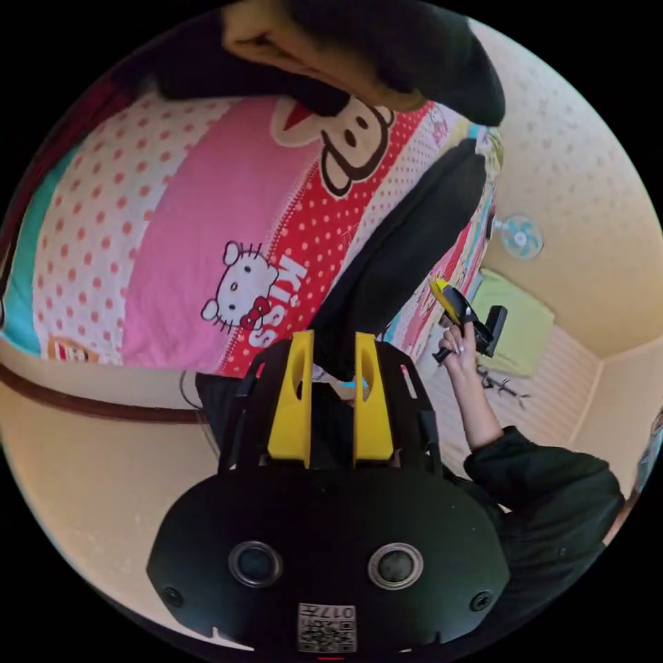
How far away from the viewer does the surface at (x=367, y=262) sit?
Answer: roughly 31.9 centimeters
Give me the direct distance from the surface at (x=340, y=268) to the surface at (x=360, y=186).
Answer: roughly 13.4 centimeters
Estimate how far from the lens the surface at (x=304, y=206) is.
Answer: roughly 19.9 centimeters
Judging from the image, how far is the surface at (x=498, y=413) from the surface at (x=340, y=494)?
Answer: roughly 335.3 centimeters
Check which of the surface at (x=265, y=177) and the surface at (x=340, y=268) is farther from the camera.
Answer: the surface at (x=340, y=268)
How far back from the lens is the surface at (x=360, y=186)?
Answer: roughly 24.0 centimeters
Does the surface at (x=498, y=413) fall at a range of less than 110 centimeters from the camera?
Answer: no
